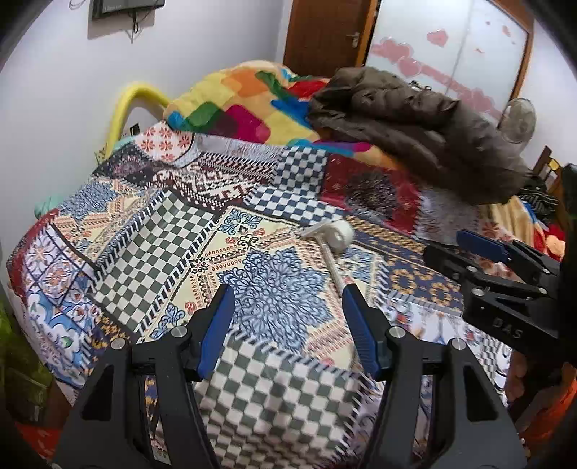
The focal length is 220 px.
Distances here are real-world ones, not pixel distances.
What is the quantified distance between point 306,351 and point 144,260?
0.232 metres

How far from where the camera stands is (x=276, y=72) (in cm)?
65.9

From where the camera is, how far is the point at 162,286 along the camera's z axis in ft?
0.764

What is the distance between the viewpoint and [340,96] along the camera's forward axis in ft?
1.587

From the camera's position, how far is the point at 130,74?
2.206 ft

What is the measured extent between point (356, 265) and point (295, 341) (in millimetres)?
131

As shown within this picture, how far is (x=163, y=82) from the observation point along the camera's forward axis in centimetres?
91.8

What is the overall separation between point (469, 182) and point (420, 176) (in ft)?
0.349

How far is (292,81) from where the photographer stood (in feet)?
2.362

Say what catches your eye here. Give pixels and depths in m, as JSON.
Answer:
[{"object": "colourful blanket", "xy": [231, 101], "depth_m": 0.502}]

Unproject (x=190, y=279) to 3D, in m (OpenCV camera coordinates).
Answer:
(-0.119, 0.056, 0.245)

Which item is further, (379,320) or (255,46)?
(255,46)

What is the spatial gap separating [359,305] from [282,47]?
287.9 centimetres

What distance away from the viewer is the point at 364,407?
0.168 m

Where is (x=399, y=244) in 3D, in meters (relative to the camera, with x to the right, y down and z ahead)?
(0.173, 0.019, 0.319)

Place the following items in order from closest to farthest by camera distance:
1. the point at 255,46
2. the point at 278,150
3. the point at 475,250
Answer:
the point at 475,250
the point at 278,150
the point at 255,46

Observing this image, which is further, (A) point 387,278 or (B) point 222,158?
(B) point 222,158

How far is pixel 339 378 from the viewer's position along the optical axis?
190 mm
